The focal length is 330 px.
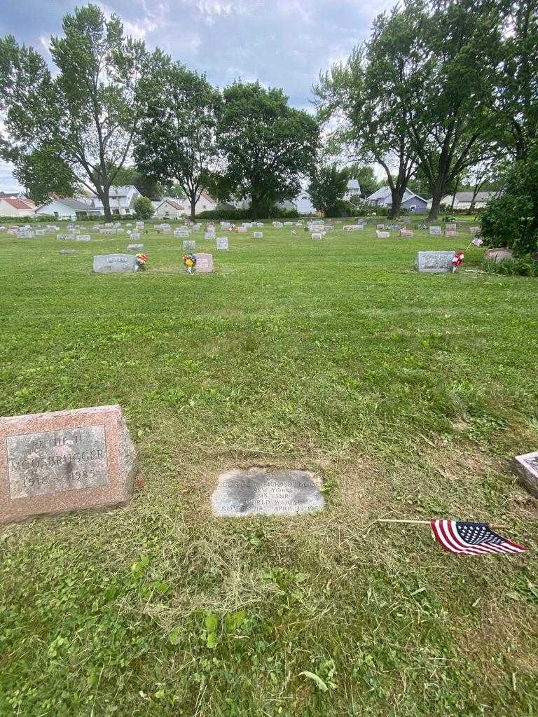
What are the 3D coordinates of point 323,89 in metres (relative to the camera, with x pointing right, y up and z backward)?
(5.53, 27.10, -33.31)

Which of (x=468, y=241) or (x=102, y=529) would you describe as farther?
(x=468, y=241)

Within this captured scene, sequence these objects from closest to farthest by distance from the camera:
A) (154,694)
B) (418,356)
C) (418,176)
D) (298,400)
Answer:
(154,694) → (298,400) → (418,356) → (418,176)

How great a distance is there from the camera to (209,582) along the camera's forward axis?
189cm

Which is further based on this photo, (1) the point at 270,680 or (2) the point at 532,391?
(2) the point at 532,391

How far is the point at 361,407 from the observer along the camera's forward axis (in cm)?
339

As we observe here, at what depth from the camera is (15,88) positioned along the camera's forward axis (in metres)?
32.2

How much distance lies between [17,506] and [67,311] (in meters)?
4.96

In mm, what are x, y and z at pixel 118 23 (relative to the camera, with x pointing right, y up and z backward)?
(-14249, 31639, -31250)

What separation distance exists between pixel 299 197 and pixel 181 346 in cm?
6456

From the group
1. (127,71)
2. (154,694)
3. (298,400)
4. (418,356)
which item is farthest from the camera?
(127,71)

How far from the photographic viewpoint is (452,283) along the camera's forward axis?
8.51 meters

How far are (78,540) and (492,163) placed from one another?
138 ft

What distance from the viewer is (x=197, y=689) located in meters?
1.49

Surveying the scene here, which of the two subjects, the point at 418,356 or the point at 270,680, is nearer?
the point at 270,680

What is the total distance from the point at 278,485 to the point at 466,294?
706 cm

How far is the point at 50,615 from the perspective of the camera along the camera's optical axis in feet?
5.66

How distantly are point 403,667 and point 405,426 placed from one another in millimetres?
1906

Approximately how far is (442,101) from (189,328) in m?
32.3

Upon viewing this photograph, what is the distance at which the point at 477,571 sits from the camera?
1.92 metres

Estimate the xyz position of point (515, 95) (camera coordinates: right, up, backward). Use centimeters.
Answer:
(1656, 1769, -2227)

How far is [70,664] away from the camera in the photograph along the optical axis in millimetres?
1548

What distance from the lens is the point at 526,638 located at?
165 centimetres
